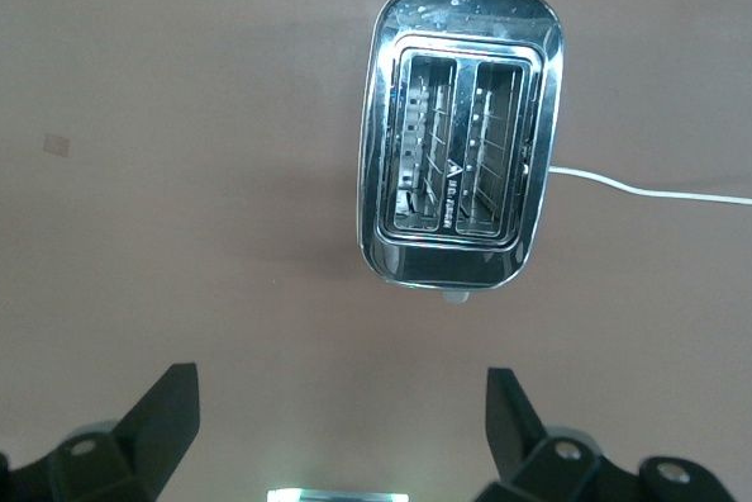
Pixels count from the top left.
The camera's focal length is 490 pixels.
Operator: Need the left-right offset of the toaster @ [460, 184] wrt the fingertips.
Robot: For the toaster @ [460, 184]: 8 centimeters to the right.
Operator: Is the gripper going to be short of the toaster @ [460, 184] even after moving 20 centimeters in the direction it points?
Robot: yes
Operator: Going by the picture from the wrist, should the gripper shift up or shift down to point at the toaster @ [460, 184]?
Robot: Up in the wrist-cam view.
